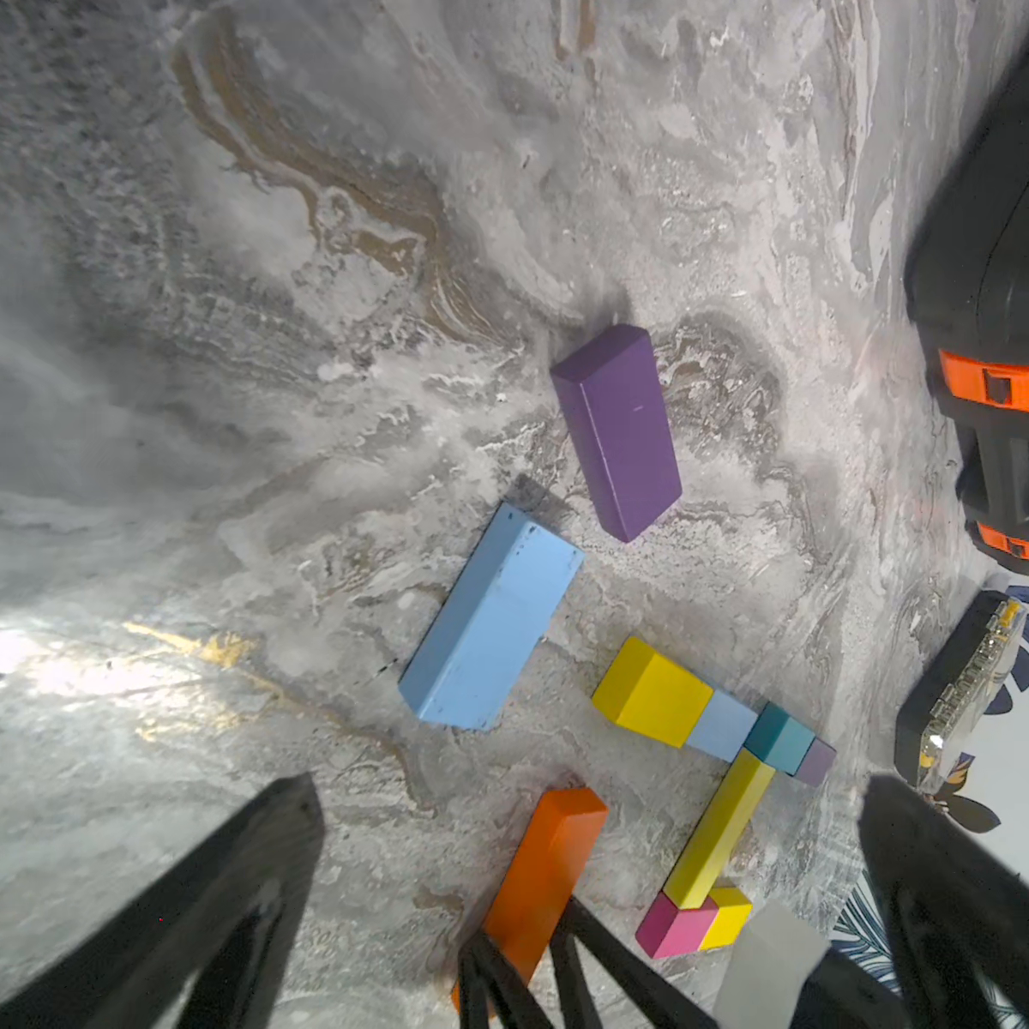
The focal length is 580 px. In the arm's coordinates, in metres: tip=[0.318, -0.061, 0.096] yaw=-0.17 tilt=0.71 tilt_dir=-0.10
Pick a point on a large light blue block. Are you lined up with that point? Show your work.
Large light blue block: at (492, 623)
Going straight down, the gripper lands at: (381, 582)
Error right in the image ≈ 0.024 m
Error up in the image ≈ -0.016 m
Image right, in the arm's axes = (cos(yaw), sin(yaw)) = (cos(-0.17), sin(-0.17)) = (0.986, -0.169)
Image up, in the arm's axes = (-sin(yaw), cos(yaw)) = (0.169, 0.986)
Move = error right × image right + error up × image up = 0.024 × (0.986, -0.169) + (-0.016) × (0.169, 0.986) = (0.021, -0.020) m
New position = tip + move = (0.318, -0.061) + (0.021, -0.020) = (0.339, -0.081) m
Length of the move = √(0.021² + (-0.020)²) = 0.029 m
Lined up (within 0.02 m)? 0.029 ≥ 0.02, so no
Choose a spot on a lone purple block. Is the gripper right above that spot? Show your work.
Lone purple block: at (621, 426)
Going straight down, the gripper lands at: (381, 582)
Error right in the image ≈ 0.072 m
Error up in the image ≈ 0.031 m
Image right, in the arm's axes = (cos(yaw), sin(yaw)) = (cos(-0.17), sin(-0.17)) = (0.986, -0.169)
Image up, in the arm's axes = (-sin(yaw), cos(yaw)) = (0.169, 0.986)
Move = error right × image right + error up × image up = 0.072 × (0.986, -0.169) + 0.031 × (0.169, 0.986) = (0.076, 0.018) m
New position = tip + move = (0.318, -0.061) + (0.076, 0.018) = (0.394, -0.043) m
Length of the move = √(0.076² + 0.018²) = 0.078 m
Lined up (within 0.02 m)? 0.078 ≥ 0.02, so no
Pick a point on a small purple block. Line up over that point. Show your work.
Small purple block: at (818, 761)
Going straight down, the gripper lands at: (381, 582)
Error right in the image ≈ 0.268 m
Error up in the image ≈ -0.241 m
Image right, in the arm's axes = (cos(yaw), sin(yaw)) = (cos(-0.17), sin(-0.17)) = (0.986, -0.169)
Image up, in the arm's axes = (-sin(yaw), cos(yaw)) = (0.169, 0.986)
Move = error right × image right + error up × image up = 0.268 × (0.986, -0.169) + (-0.241) × (0.169, 0.986) = (0.224, -0.283) m
New position = tip + move = (0.318, -0.061) + (0.224, -0.283) = (0.542, -0.344) m
Length of the move = √(0.224² + (-0.283)²) = 0.361 m
Lined up to begin with (within 0.02 m)? 0.361 ≥ 0.02, so no
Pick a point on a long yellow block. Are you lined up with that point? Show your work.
Long yellow block: at (724, 829)
Going straight down, the gripper lands at: (381, 582)
Error right in the image ≈ 0.161 m
Error up in the image ≈ -0.216 m
Image right, in the arm's axes = (cos(yaw), sin(yaw)) = (cos(-0.17), sin(-0.17)) = (0.986, -0.169)
Image up, in the arm's axes = (-sin(yaw), cos(yaw)) = (0.169, 0.986)
Move = error right × image right + error up × image up = 0.161 × (0.986, -0.169) + (-0.216) × (0.169, 0.986) = (0.122, -0.240) m
New position = tip + move = (0.318, -0.061) + (0.122, -0.240) = (0.440, -0.301) m
Length of the move = √(0.122² + (-0.240)²) = 0.269 m
Lined up (within 0.02 m)? 0.269 ≥ 0.02, so no
